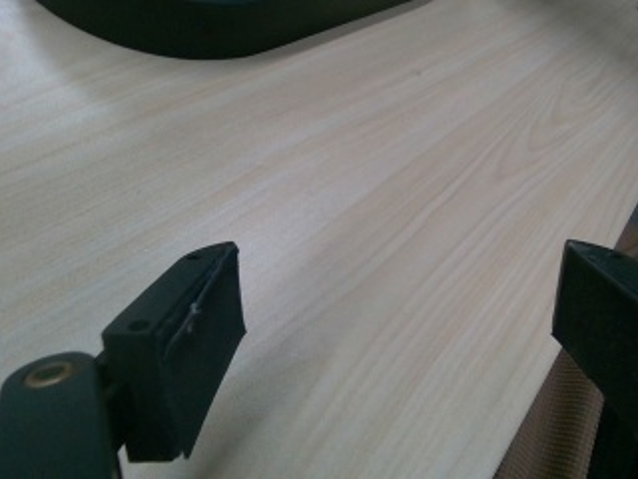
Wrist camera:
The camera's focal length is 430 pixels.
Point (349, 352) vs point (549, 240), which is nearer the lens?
point (349, 352)
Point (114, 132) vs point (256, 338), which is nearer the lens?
point (256, 338)
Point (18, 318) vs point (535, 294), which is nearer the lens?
point (18, 318)
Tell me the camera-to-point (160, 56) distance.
Close to 20.5 centimetres.
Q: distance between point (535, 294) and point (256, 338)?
My estimate is 12.8 centimetres.
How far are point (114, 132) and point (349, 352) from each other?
About 12.5 centimetres, straight-line.
